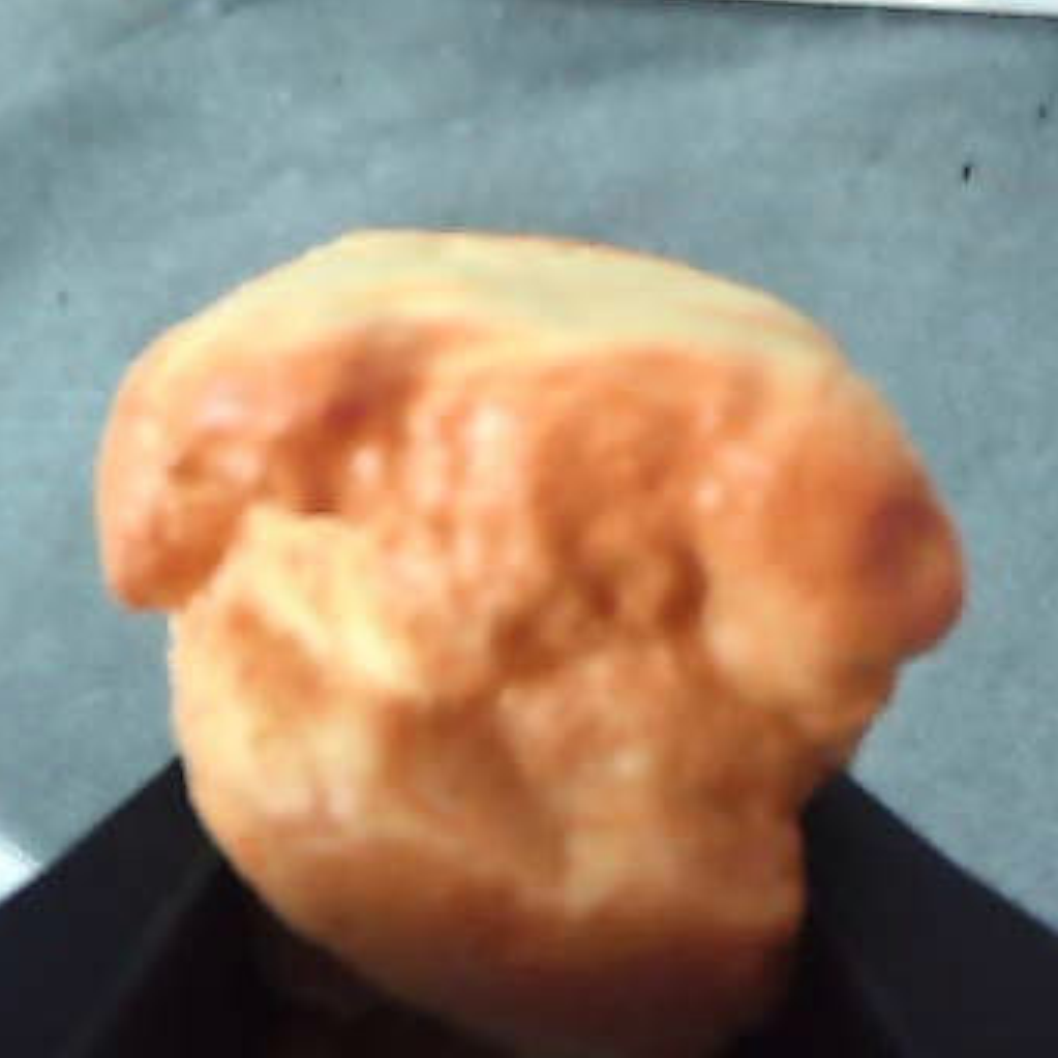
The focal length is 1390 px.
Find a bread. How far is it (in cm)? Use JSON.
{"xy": [544, 550], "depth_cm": 7.4}
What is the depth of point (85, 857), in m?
0.087
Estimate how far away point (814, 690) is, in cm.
7.7
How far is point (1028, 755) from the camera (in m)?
0.290
